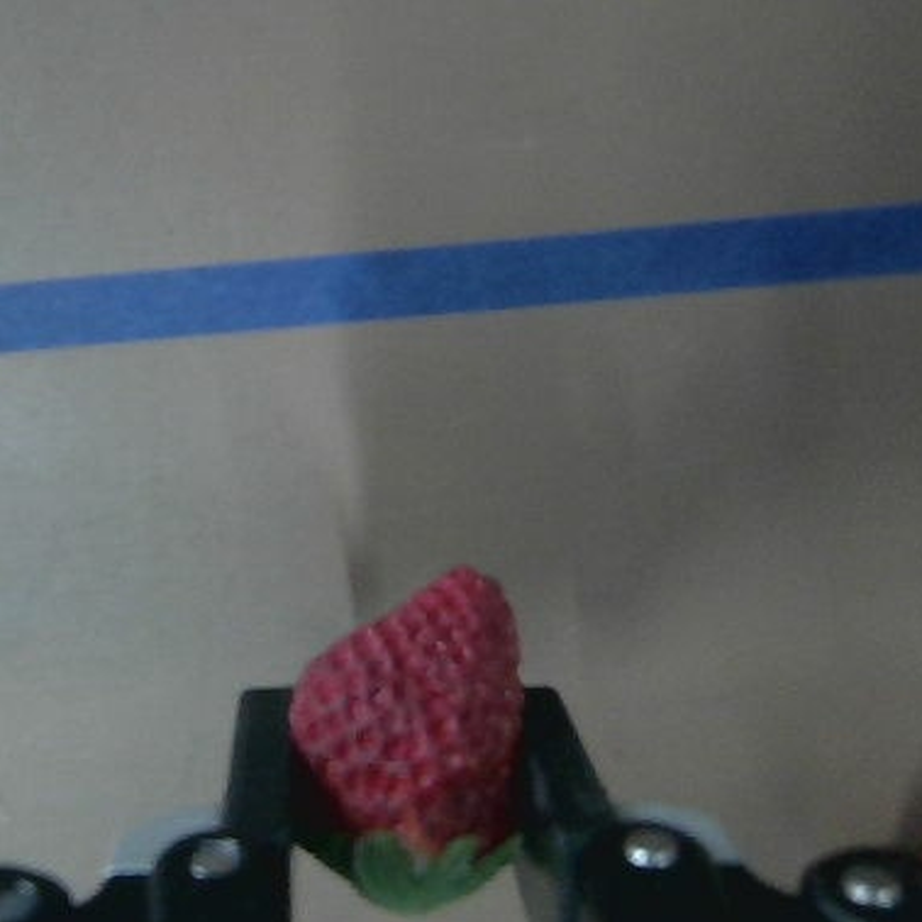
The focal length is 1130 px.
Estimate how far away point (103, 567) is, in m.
0.172
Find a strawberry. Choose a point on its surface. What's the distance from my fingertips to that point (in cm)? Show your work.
Where the fingertips would meet: pixel (399, 760), depth ~ 16.0 cm
Strawberry: pixel (403, 715), depth ~ 12.8 cm
Ahead = object depth - fingertip depth = 12.8 - 16.0 = -3.2 cm
Right of the fingertips ~ -0.2 cm
Down from the fingertips ~ -1.7 cm
Total distance = sqrt(ahead**2 + right**2 + down**2) = sqrt((-3.2)**2 + (-0.2)**2 + (-1.7)**2) = 3.6 cm
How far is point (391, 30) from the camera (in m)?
0.147
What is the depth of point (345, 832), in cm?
12.9
